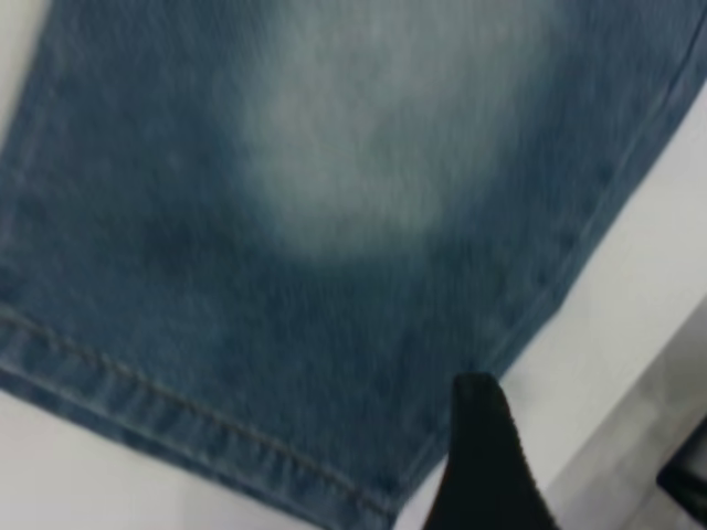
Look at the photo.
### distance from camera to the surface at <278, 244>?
About 27.0 centimeters.

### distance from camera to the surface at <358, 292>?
About 27.8 centimeters.

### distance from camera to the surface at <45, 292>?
About 25.5 centimeters.

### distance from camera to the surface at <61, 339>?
About 25.8 centimeters.

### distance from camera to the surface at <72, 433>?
About 26.5 centimeters.

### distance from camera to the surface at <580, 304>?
About 30.9 centimeters.

